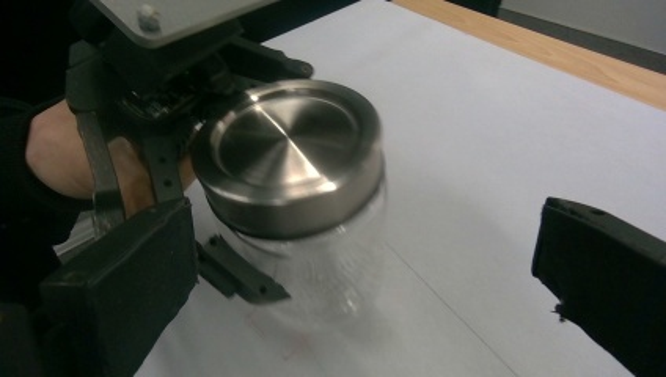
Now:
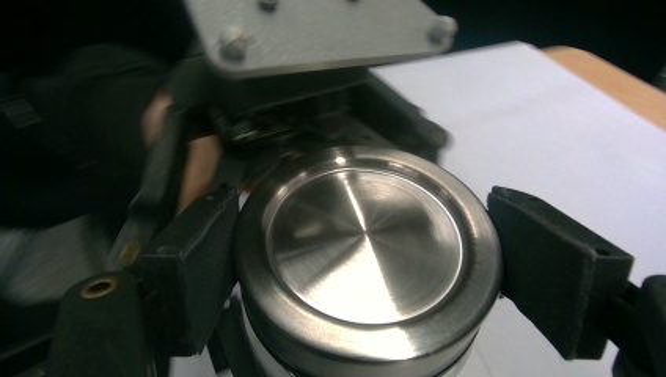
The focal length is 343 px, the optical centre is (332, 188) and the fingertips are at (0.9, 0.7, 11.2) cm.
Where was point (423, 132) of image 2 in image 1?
[292, 68]
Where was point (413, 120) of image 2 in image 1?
[281, 60]
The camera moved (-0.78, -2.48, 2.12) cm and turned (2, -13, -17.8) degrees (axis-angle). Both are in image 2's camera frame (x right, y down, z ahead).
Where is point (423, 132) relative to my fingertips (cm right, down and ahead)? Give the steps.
Same point in image 1: (292, 68)
Lens distortion: small
With the camera's turn undone = (292, 68) rotated by (-2, 13, 17.8) degrees = (406, 85)
Parallax in y = 85 − 132 = -47 px
Pixels from centre = 85 − 188 = -103 px
Depth = (focal length × move down − pixels from centre × move ahead) / parallax = (343 × (-2.48) − (-103) × 2.12) / (-47) = (-850.64 − (-218.36)) / (-47) = -632.28 / (-47) = 13.5 cm
Right of the camera = (x − centre x) × depth / focal length = (423 − 332) × 13.5 / 343 = 3.6 cm
Down from the camera = (y − centre y) × depth / focal length = (132 − 188) × 13.5 / 343 = -2.2 cm
Offset = (right, down, depth) − fingertips = (3.6, -2.2, 13.5) − (0.9, 0.7, 11.2) = (2.7, -2.9, 2.3) cm
Is that point where the fingertips would close? no
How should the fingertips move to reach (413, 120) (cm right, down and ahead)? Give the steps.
Same point in image 1: (281, 60)
Lens distortion: small
With the camera's turn undone = (281, 60) rotated by (-2, 13, 17.8) degrees = (398, 75)
Parallax in y = 75 − 120 = -45 px
Pixels from centre = 75 − 188 = -113 px
Depth = (focal length × move down − pixels from centre × move ahead) / parallax = (343 × (-2.48) − (-113) × 2.12) / (-45) = (-850.64 − (-239.56)) / (-45) = -611.08 / (-45) = 13.6 cm
Right of the camera = (x − centre x) × depth / focal length = (413 − 332) × 13.6 / 343 = 3.2 cm
Down from the camera = (y − centre y) × depth / focal length = (120 − 188) × 13.6 / 343 = -2.7 cm
Offset = (right, down, depth) − fingertips = (3.2, -2.7, 13.6) − (0.9, 0.7, 11.2) = (2.3, -3.4, 2.4) cm
Is that point where the fingertips would close? no
